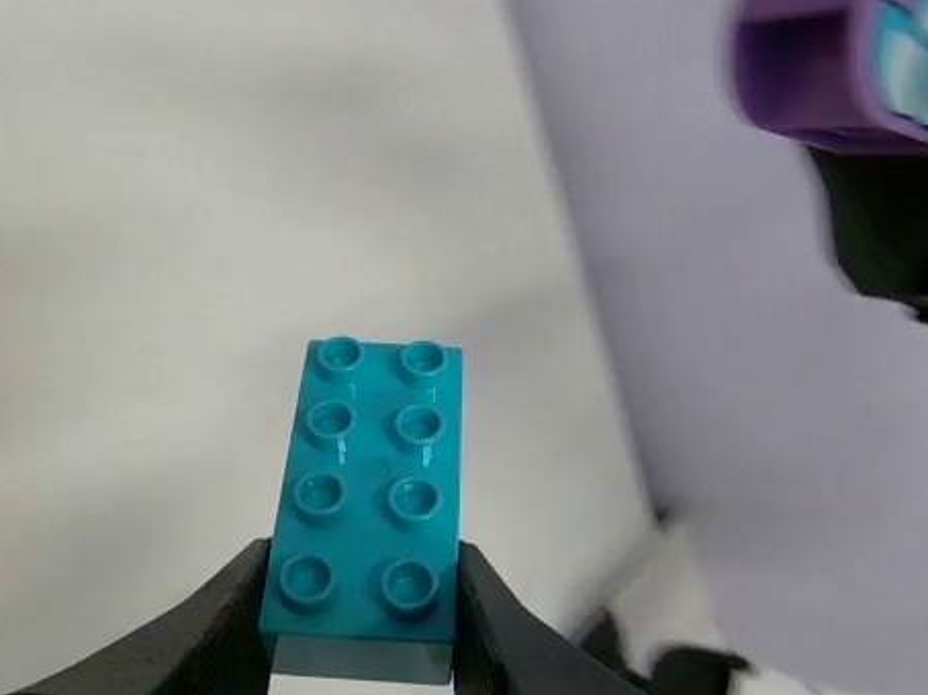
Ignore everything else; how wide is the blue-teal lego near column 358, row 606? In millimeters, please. 30 mm
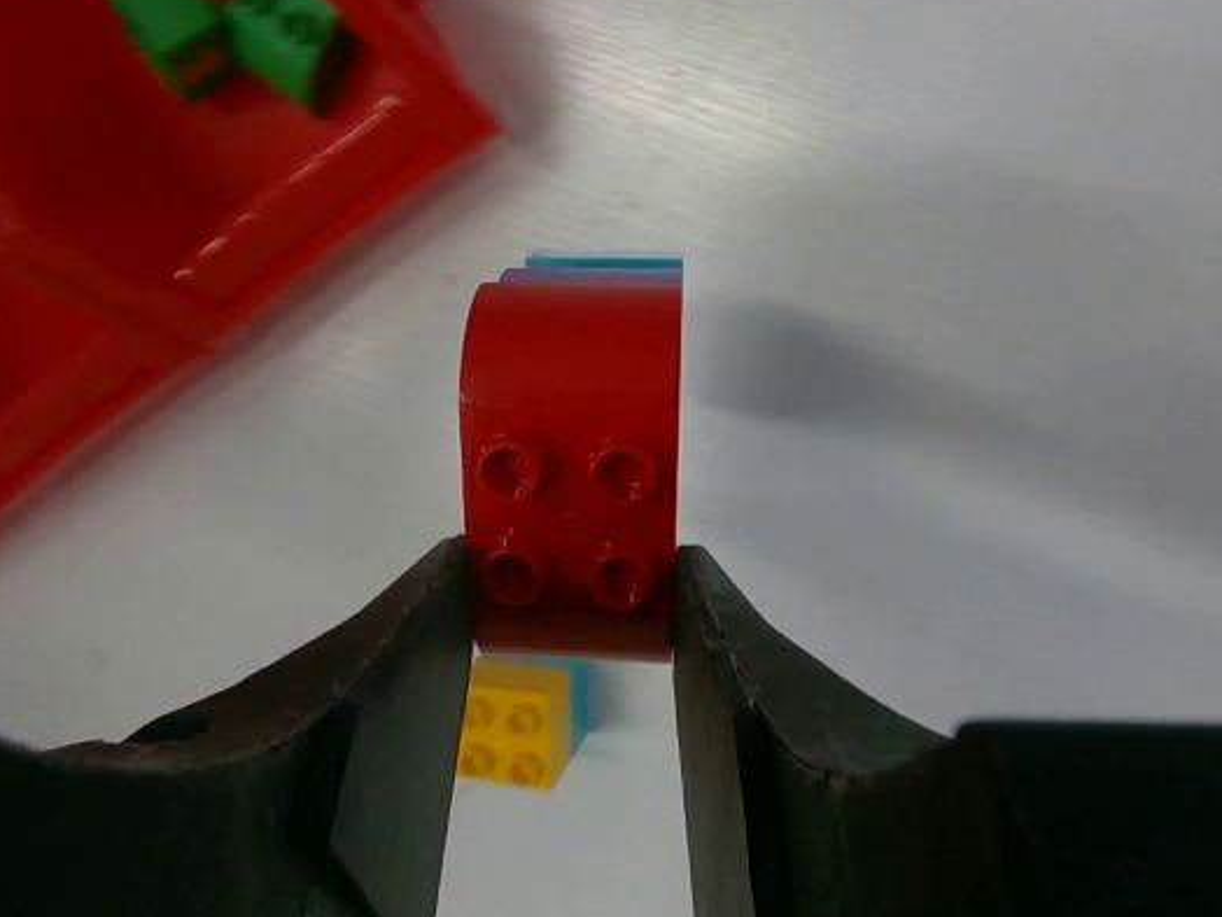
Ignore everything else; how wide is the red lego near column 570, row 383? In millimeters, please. 31 mm
